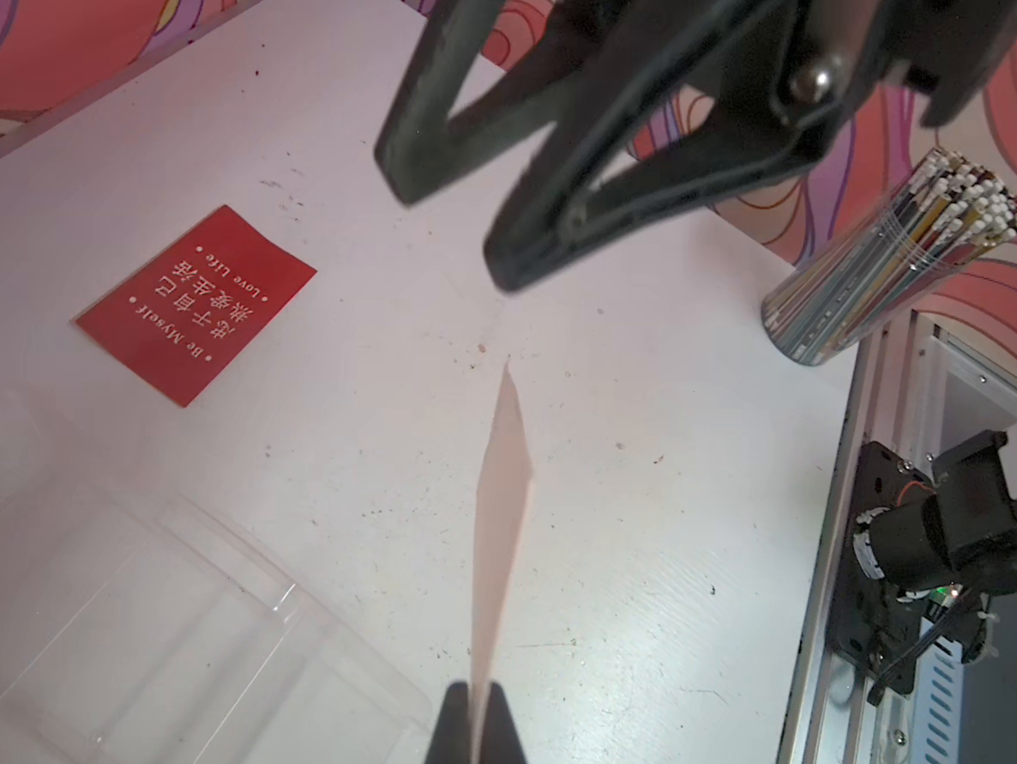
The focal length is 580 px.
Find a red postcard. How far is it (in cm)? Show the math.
Location: (178, 321)
Edges: (127, 366), (259, 232)
Span in pixels = sqrt((259 - 127)**2 + (366 - 232)**2) = 188 px
Actual span ~ 14.2 cm
Depth = focal length * actual span / span in pixels = 580 * 14.2 / 188 = 43.8 cm
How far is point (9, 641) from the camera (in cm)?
31.5
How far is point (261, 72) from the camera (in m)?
0.55
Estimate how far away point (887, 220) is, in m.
0.46
